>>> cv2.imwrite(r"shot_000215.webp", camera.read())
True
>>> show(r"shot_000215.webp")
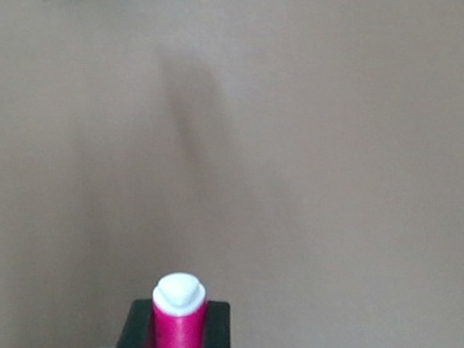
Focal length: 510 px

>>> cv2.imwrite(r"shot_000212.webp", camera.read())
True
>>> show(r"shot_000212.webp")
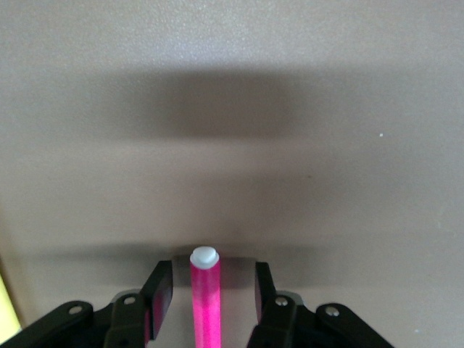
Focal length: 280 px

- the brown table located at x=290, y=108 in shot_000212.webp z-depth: 12.9 cm.
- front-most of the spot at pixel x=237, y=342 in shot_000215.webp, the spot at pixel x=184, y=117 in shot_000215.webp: The spot at pixel x=237, y=342 in shot_000215.webp.
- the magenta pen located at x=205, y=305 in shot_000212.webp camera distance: 14.9 cm.
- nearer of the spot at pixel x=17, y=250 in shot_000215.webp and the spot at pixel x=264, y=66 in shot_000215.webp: The spot at pixel x=17, y=250 in shot_000215.webp.
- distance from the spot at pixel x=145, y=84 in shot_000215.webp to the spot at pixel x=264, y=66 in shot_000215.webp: 11.6 cm.
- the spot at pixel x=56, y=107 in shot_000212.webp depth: 12.8 cm.
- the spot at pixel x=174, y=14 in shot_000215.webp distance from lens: 51.4 cm.
